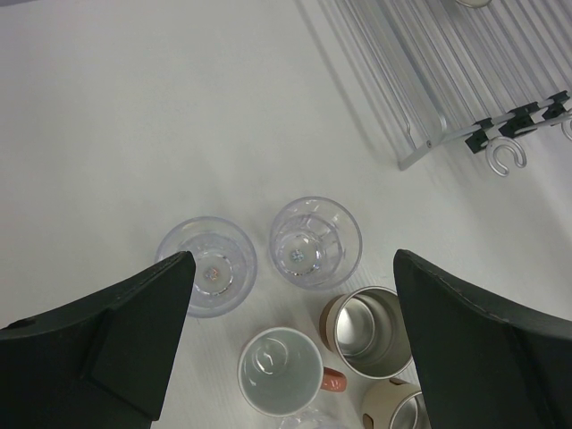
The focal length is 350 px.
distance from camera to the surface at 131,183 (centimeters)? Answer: 38.3 centimeters
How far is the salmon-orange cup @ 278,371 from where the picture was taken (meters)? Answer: 0.339 meters
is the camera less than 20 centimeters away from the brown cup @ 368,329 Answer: no
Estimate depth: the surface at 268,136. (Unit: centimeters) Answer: 42.2 centimeters
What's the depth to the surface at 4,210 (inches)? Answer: 14.0 inches
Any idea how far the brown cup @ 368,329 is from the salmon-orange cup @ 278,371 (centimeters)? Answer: 10.8 centimeters
